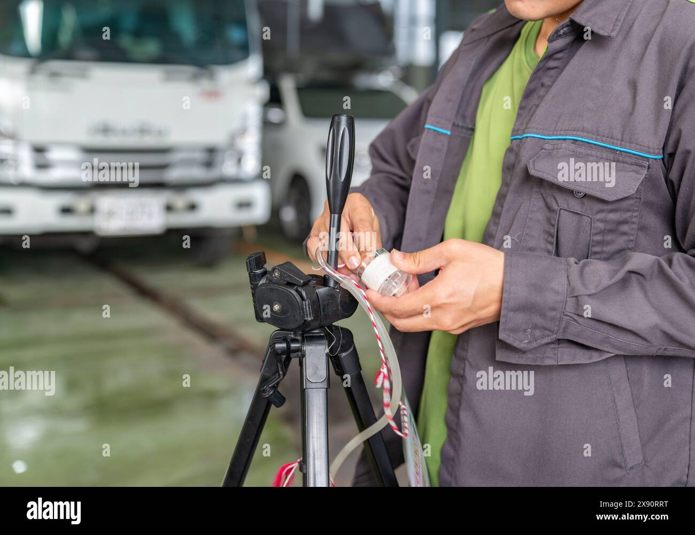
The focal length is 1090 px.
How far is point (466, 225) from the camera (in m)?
1.371
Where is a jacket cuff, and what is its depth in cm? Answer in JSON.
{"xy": [532, 299], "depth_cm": 116.0}
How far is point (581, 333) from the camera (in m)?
1.168
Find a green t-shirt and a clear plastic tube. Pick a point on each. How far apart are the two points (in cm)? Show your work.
Green t-shirt: pixel (473, 215), depth ≈ 135.9 cm
Clear plastic tube: pixel (389, 361), depth ≈ 124.4 cm
Gap in the image plane ≈ 20.3 cm
Depth gap = 135.9 - 124.4 = 11.5 cm
Straight-line distance = √(gap in the image plane² + depth gap²) = √(20.3² + 11.5²) = 23.3 cm
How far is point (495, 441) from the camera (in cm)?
127.9
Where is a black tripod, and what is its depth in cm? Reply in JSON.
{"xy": [311, 340], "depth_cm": 118.1}
